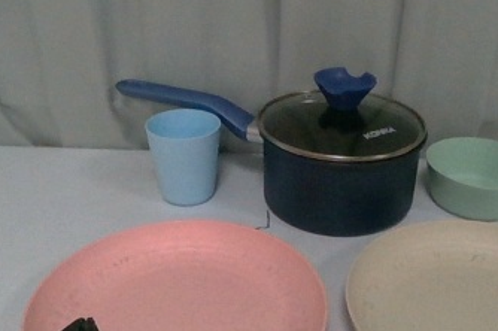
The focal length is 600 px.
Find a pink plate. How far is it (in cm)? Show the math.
Location: (176, 322)
Opposite edges: (23, 326), (327, 326)
Size in the image = 327 - 23 = 304 px
True size: about 21.9 cm
Distance = focal length * true size / size in the image = 600 * 21.9 / 304 = 43.2 cm
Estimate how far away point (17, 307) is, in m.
0.493
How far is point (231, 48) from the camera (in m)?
0.640
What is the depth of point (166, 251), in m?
0.537
